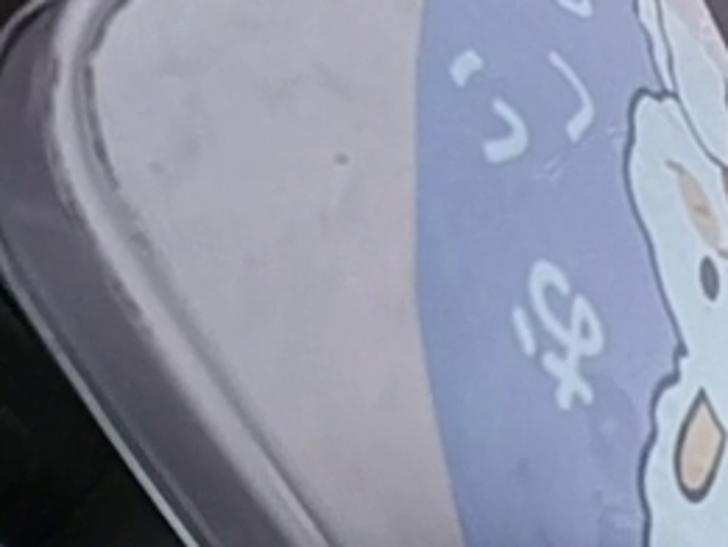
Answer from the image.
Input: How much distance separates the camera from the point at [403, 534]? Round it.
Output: roughly 8 centimeters
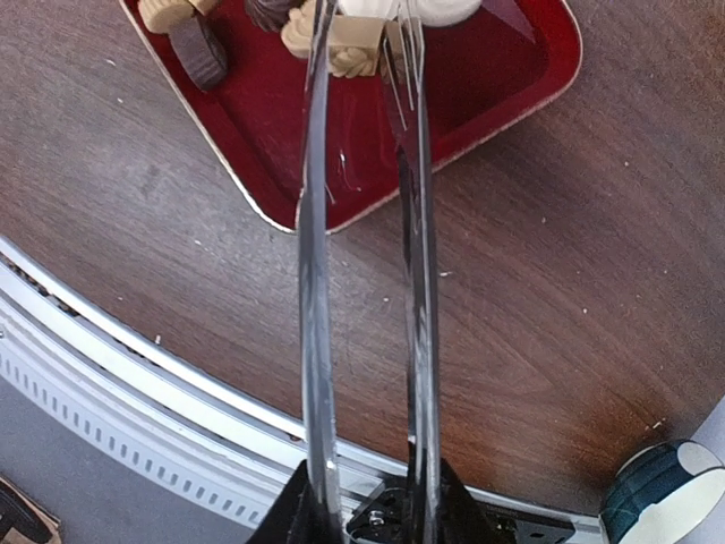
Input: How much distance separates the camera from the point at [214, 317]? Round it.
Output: roughly 20 centimeters
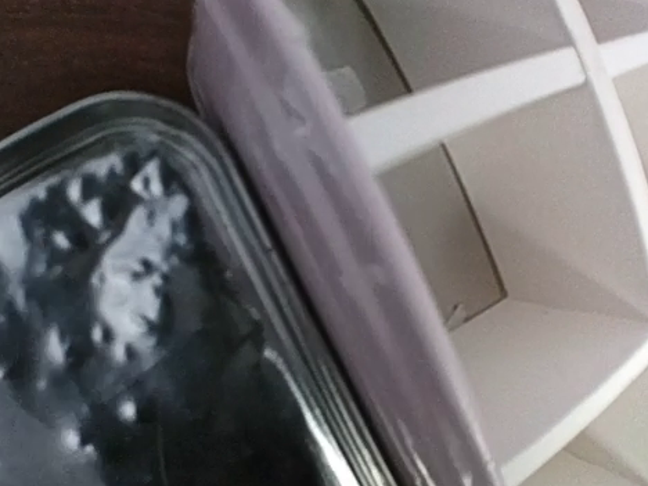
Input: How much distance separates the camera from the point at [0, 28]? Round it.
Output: roughly 8 centimeters
